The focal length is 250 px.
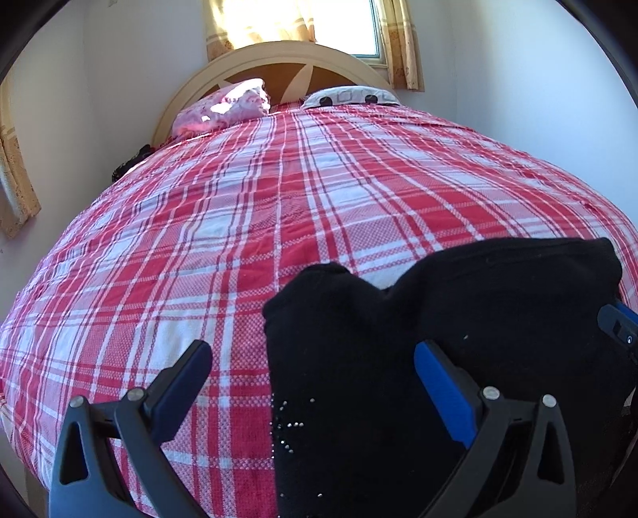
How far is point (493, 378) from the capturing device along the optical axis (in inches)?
3.02

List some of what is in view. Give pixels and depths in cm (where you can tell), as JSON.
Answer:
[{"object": "bed", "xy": [239, 207], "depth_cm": 29.9}, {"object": "headboard", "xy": [295, 60]}]

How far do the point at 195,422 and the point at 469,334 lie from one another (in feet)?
0.511

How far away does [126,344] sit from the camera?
0.154 m

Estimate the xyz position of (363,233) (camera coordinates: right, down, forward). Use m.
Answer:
(0.042, -0.031, 0.191)

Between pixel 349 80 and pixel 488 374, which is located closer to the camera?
pixel 488 374

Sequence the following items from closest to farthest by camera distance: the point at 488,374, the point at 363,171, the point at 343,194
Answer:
the point at 488,374 < the point at 343,194 < the point at 363,171

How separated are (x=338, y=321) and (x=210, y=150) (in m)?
0.755

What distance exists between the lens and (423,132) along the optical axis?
58.2 cm

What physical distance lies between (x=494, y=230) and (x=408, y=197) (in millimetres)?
95

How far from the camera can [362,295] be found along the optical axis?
0.120 metres

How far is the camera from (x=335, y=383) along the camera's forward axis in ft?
0.326

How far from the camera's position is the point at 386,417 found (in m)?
0.089

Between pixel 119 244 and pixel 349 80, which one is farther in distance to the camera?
pixel 349 80

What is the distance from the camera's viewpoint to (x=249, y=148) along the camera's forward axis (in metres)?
0.545

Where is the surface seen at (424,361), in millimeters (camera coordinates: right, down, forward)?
(48, 38, 91)

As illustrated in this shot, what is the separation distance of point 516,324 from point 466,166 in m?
0.360

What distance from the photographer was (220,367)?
141 mm
